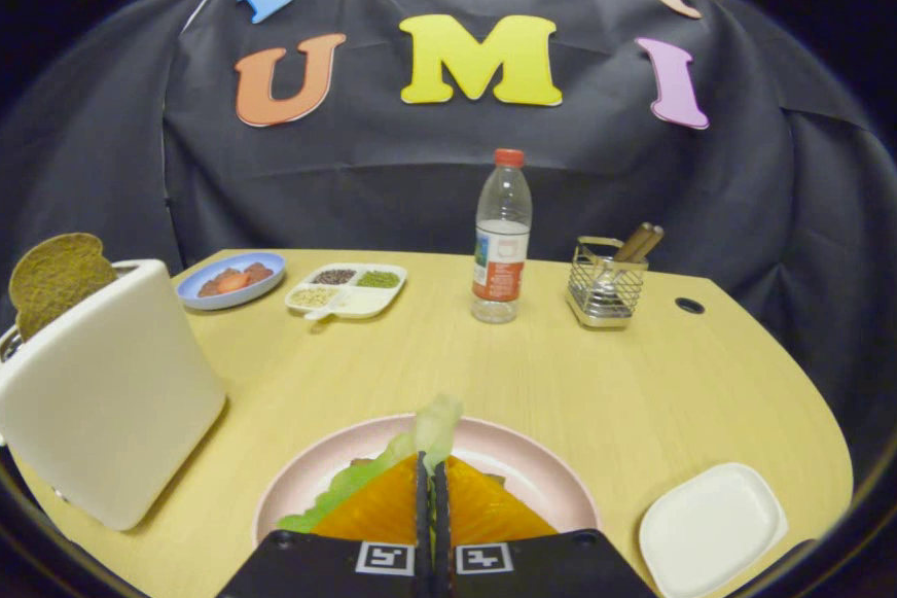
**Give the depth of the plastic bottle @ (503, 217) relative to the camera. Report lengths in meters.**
I'd estimate 0.350 meters.

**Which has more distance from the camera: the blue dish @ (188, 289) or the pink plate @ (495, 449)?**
It's the blue dish.

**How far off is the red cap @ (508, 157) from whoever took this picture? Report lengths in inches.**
Somewhere near 12.6 inches.

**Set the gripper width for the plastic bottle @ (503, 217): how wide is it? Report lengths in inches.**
I'd put it at 2.3 inches.

